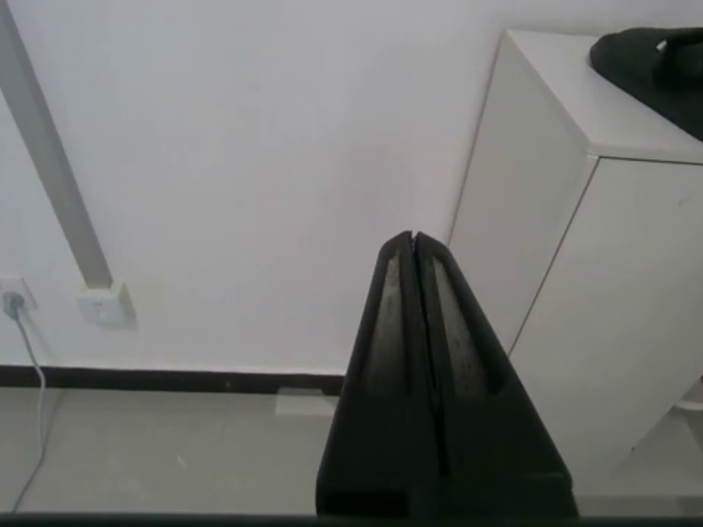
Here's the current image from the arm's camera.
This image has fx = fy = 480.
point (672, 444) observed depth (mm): 905
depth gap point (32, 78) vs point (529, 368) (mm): 101
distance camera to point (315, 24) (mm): 571
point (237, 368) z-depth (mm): 1036
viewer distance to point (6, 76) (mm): 604
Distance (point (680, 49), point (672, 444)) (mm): 820
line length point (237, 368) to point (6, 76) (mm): 649
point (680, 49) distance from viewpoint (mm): 399
